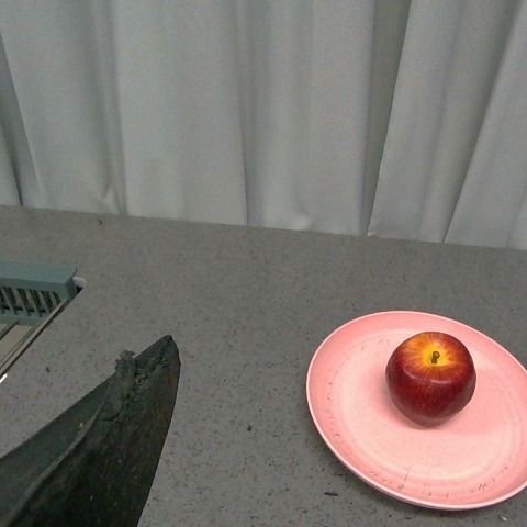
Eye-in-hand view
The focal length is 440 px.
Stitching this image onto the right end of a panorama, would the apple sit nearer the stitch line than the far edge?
no
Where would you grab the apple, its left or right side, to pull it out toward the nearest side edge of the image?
right
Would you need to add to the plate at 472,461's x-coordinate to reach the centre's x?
no
